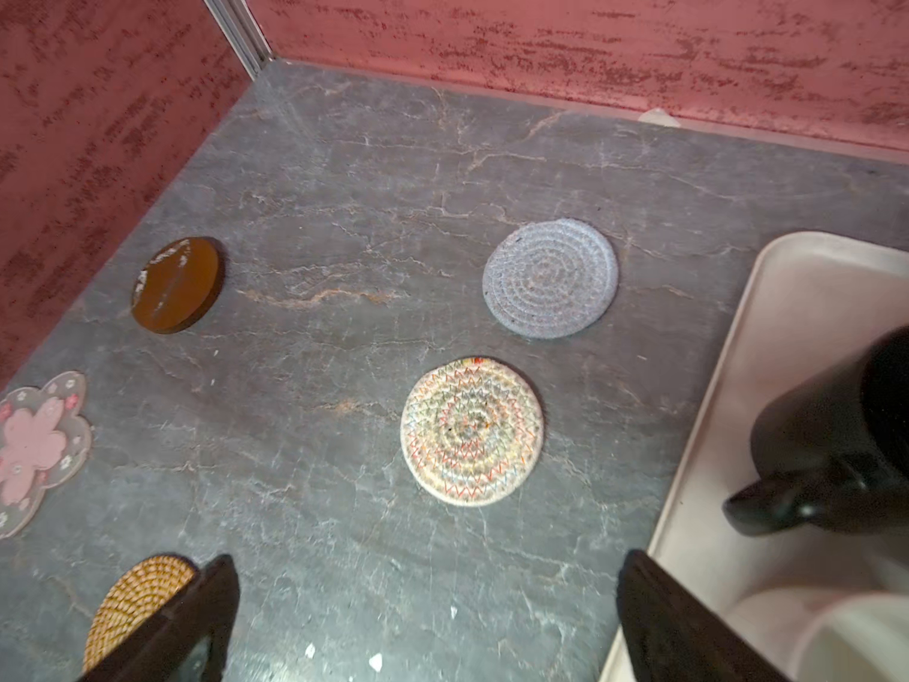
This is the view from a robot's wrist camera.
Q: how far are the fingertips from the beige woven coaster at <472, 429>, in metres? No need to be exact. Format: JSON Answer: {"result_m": 0.21}
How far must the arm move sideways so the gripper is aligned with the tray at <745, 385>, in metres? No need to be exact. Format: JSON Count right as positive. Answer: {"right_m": 0.22}
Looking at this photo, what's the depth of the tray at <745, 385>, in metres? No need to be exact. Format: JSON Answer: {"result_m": 0.27}
